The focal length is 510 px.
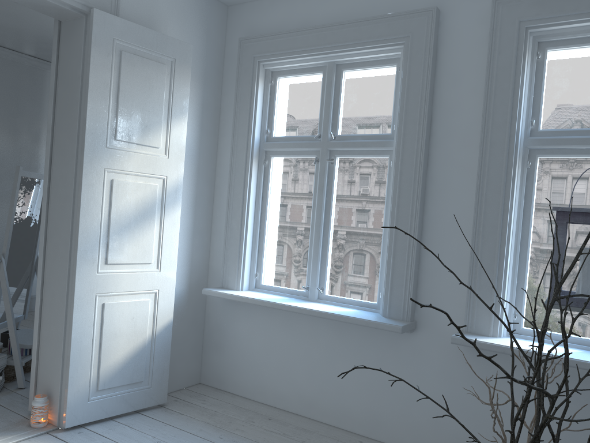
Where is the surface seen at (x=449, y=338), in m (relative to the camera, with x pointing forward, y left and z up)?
(2.85, -0.86, -0.60)

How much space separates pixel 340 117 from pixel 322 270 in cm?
101

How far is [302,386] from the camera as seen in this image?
11.0 ft

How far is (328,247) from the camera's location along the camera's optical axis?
3345mm

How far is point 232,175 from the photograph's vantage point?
11.9 feet

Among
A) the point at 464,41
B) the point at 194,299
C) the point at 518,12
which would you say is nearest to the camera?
the point at 518,12

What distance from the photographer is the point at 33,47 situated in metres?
5.18

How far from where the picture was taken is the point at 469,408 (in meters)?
2.78

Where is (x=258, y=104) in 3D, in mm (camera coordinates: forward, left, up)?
(3573, 256, 882)

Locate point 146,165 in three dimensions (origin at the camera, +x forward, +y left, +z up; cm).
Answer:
(310, 90, 40)

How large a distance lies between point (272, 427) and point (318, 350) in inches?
21.6

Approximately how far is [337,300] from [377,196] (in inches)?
28.0

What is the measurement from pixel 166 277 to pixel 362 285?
1.25m

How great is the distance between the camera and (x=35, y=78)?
18.6ft

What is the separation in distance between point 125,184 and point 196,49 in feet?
3.84

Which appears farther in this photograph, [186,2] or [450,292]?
[186,2]

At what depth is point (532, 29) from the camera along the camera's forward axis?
2.62 metres

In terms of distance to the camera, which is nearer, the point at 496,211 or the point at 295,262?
the point at 496,211

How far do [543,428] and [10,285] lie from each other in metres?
3.62

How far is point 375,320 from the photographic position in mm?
2871

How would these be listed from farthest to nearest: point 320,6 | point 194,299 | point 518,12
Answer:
point 194,299
point 320,6
point 518,12

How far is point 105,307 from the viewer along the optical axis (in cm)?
297
